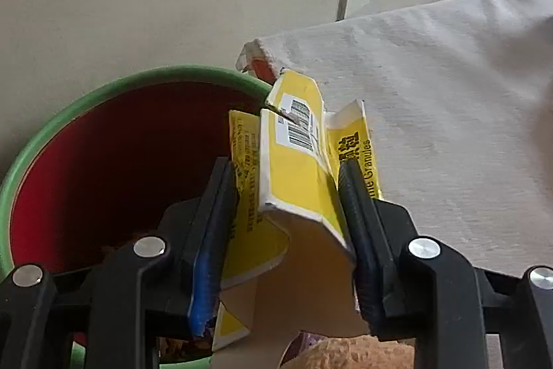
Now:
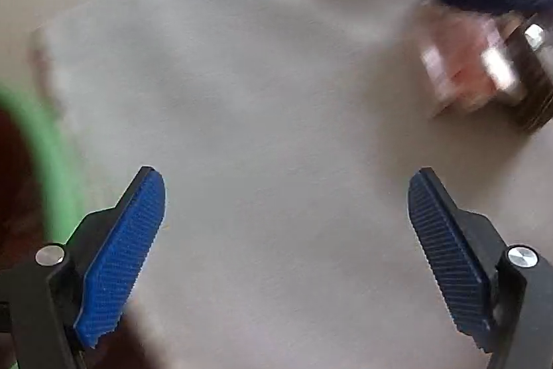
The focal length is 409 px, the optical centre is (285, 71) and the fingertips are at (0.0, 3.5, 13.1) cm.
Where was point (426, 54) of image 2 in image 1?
out of view
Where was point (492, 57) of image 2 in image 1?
out of view
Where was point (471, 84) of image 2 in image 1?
out of view
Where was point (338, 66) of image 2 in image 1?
[509, 115]
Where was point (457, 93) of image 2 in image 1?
out of view
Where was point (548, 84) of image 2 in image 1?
out of view
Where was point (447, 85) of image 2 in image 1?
out of view
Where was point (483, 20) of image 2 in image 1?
out of view
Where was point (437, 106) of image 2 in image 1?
out of view
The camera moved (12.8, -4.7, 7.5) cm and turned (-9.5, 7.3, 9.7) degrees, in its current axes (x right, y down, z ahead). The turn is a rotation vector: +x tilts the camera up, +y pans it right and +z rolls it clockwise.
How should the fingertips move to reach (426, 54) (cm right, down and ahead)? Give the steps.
Match in image 1: out of view, so can't triangulate
Depth by eye ≈ 27.6 cm
Right of the camera ≈ 9.9 cm
Down from the camera ≈ -1.2 cm
Offset = (right, down, depth) - fingertips = (9.9, -1.2, 27.6) - (0.0, 3.5, 13.1) = (9.9, -4.7, 14.5) cm
Would closing now pinch that exact spot? no
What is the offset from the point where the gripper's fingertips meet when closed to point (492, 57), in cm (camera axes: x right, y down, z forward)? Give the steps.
Match in image 1: out of view, so can't triangulate
Depth by eye ≈ 24.8 cm
Right of the camera ≈ 13.8 cm
Down from the camera ≈ -0.9 cm
Offset = (right, down, depth) - fingertips = (13.8, -0.9, 24.8) - (0.0, 3.5, 13.1) = (13.8, -4.4, 11.7) cm
Would closing now pinch that exact spot? no
